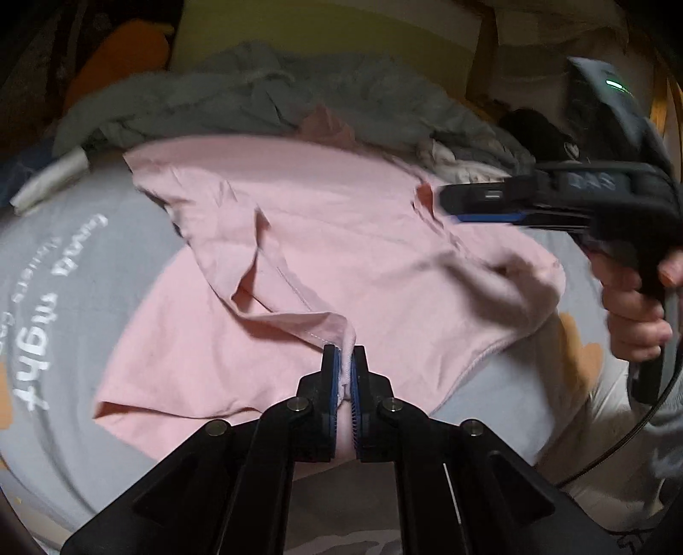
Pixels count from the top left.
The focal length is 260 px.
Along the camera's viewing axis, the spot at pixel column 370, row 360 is 13.6 centimeters out.
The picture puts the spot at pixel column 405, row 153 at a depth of 54.7 centimeters.
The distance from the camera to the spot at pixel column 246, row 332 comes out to 14.6 centimeters.
